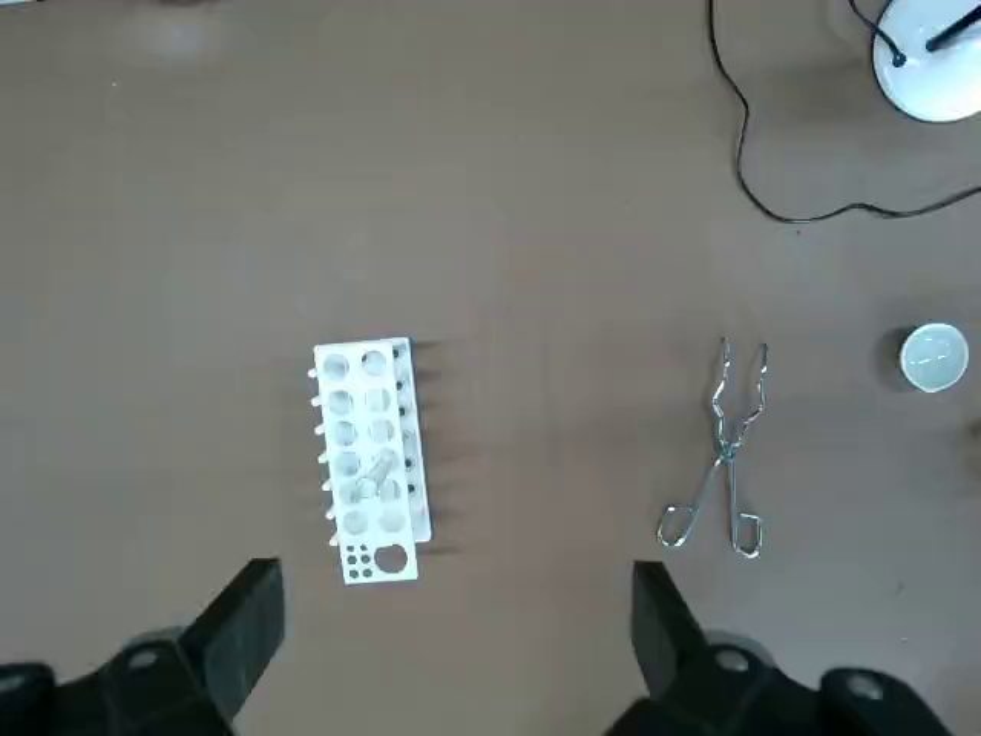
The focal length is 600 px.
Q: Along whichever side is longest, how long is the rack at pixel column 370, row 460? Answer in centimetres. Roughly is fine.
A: 22 cm
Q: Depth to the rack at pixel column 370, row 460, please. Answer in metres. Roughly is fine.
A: 0.54 m
